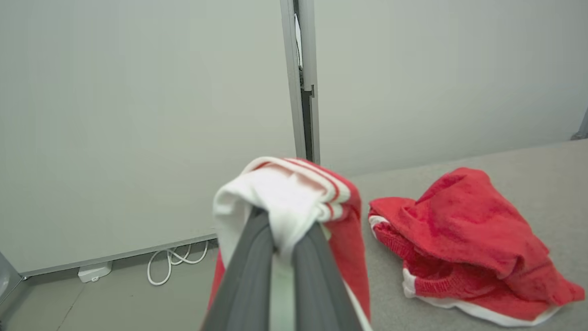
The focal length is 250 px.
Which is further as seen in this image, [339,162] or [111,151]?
[339,162]

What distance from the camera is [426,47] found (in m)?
0.68

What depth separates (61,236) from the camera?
69.9cm

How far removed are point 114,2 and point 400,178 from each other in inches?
27.33

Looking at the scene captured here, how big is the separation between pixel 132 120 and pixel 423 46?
2.584 feet

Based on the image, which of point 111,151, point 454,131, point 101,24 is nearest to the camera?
point 101,24

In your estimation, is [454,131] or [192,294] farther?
[454,131]

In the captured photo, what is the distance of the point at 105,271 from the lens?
2.605 feet

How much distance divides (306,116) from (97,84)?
0.53 metres

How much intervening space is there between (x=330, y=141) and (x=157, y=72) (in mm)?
494

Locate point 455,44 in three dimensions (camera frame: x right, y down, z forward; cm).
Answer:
(44.6, -33.5, 68.6)

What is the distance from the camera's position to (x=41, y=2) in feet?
1.51

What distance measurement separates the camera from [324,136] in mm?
745

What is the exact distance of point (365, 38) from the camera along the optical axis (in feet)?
2.09

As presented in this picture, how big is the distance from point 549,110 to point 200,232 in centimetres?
128.1

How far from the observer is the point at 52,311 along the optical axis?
680 mm

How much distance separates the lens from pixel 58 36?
0.49 meters

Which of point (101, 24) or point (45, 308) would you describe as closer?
point (101, 24)

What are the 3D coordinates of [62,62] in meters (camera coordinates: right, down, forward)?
(-0.520, -0.231, 0.519)

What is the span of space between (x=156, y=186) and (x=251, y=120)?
33.6 centimetres

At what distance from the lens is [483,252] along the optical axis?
205 millimetres

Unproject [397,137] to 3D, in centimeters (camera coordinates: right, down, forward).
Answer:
(32.6, -8.9, 79.5)

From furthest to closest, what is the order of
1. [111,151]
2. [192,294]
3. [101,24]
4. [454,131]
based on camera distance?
[454,131] > [192,294] > [111,151] > [101,24]
